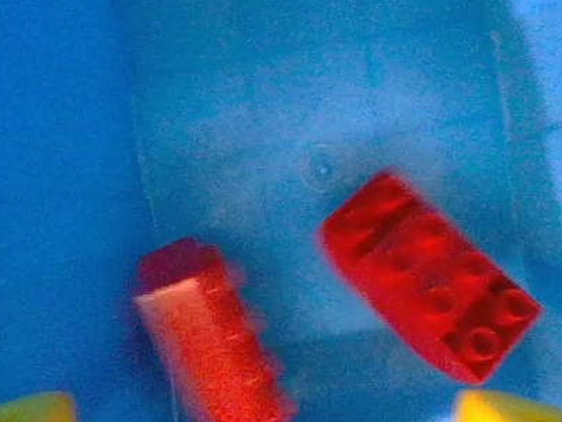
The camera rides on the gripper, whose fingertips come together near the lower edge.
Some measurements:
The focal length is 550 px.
how far is the long red plastic brick @ 443,295 off the gripper centerline, left or right? Answer in millimetres. Reply in plain English.
To line the gripper up with the long red plastic brick @ 443,295, it needs to move 50 millimetres right.
